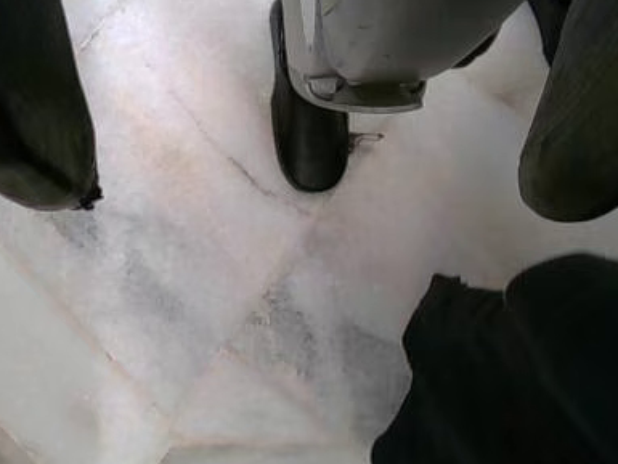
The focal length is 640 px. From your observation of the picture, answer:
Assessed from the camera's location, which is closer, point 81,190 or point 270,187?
point 81,190

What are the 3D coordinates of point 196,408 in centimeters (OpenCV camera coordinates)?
(-10.3, 16.2, 58.0)

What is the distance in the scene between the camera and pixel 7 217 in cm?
57.0

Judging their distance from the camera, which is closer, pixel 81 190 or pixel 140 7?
pixel 81 190

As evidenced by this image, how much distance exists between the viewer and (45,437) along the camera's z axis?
570mm

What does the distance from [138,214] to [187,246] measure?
5.2 cm

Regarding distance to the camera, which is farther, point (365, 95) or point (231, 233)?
point (231, 233)

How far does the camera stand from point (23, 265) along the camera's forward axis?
57.1 cm

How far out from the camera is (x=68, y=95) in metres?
0.09

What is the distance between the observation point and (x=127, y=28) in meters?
0.58

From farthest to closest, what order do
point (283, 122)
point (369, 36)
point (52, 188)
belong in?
1. point (283, 122)
2. point (369, 36)
3. point (52, 188)

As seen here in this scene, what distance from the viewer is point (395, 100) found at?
321mm

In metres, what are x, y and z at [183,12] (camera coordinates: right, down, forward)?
(-0.113, -0.197, 0.584)

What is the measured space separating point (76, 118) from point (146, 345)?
515mm

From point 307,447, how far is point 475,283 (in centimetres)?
21.8

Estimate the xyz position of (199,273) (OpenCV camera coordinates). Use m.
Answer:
(-0.099, 0.039, 0.584)

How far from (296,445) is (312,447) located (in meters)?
0.01

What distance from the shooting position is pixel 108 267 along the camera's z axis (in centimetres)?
57.7

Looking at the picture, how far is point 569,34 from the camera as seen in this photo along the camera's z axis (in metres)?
0.09

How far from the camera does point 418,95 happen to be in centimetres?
32.2

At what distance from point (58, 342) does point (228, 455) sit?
185 millimetres

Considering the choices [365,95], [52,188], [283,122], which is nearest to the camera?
[52,188]

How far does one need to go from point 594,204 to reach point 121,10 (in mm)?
563
